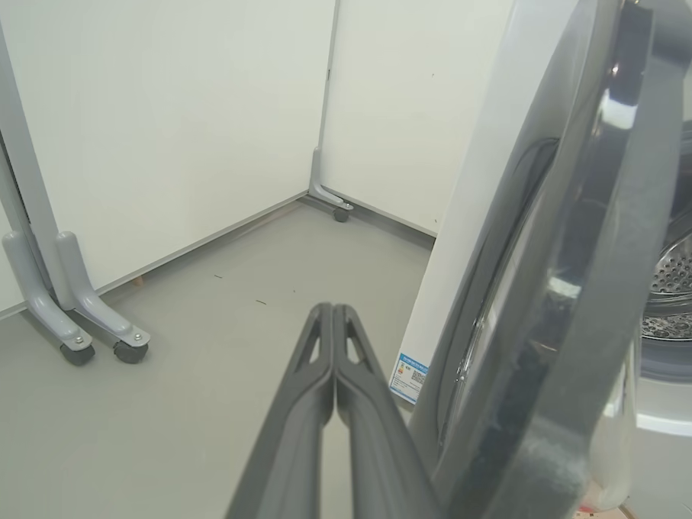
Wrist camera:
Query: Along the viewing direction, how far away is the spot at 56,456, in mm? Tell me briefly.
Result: That's 482mm.
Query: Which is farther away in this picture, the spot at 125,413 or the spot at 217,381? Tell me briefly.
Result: The more distant is the spot at 217,381.
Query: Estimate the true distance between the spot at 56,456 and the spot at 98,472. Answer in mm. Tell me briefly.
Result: I get 64mm.
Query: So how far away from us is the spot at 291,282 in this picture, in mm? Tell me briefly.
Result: Its depth is about 906mm.
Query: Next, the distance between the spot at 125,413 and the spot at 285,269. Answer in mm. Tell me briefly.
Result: They're about 481mm apart.
